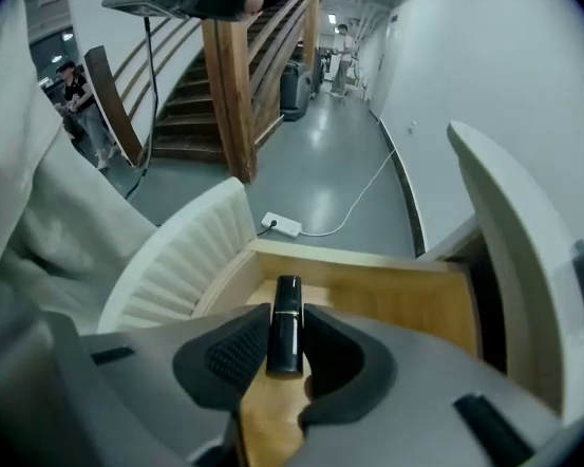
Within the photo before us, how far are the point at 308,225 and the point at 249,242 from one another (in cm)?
81.9

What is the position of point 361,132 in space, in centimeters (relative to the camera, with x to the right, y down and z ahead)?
(91.8, -131.0, 177.3)

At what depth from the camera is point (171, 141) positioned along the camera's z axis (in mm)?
1171

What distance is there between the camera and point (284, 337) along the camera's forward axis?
101 millimetres

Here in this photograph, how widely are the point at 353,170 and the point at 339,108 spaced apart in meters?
1.97

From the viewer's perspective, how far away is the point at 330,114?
205.1cm

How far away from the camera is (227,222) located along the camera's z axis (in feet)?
0.42

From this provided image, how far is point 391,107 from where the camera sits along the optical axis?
5.283 ft

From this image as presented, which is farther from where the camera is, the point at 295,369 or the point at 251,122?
the point at 251,122

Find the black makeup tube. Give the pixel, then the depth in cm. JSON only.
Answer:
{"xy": [284, 321], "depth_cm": 10.6}

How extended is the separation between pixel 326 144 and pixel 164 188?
1.58 m

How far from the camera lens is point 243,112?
0.72 meters

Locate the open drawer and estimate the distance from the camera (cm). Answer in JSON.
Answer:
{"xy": [369, 275], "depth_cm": 17.7}

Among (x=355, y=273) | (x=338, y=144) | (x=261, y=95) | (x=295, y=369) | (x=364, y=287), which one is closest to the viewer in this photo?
(x=295, y=369)

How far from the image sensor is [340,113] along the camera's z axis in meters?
2.14

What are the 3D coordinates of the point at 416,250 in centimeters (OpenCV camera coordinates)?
(79.7, 11.8, 87.5)

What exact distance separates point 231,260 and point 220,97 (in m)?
0.92

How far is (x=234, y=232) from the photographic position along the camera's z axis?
0.468 feet

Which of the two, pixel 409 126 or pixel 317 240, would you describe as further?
pixel 409 126
